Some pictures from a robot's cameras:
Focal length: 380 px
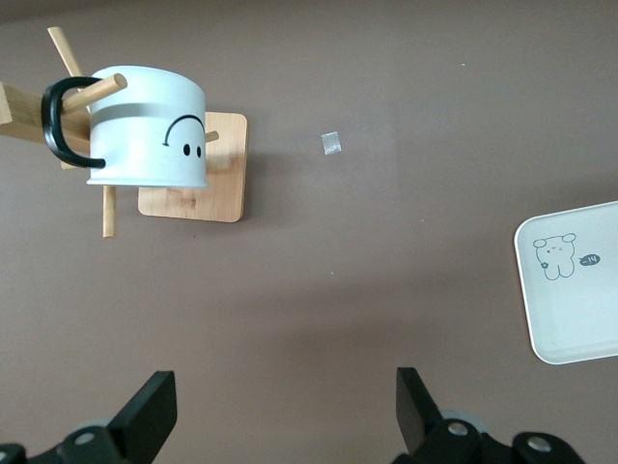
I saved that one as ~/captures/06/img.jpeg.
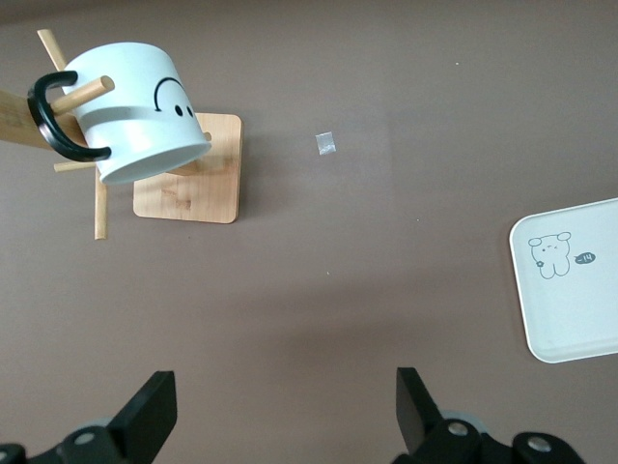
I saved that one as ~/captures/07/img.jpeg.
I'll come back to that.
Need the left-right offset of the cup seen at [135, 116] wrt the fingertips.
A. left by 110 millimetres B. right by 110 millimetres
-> A. left by 110 millimetres
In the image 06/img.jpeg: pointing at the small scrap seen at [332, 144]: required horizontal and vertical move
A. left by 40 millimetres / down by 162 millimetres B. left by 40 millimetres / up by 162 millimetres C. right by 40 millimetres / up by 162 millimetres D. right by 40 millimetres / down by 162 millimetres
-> C. right by 40 millimetres / up by 162 millimetres
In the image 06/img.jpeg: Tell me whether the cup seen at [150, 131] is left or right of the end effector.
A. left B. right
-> A. left
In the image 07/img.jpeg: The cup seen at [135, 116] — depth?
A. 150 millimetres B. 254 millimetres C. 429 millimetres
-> B. 254 millimetres
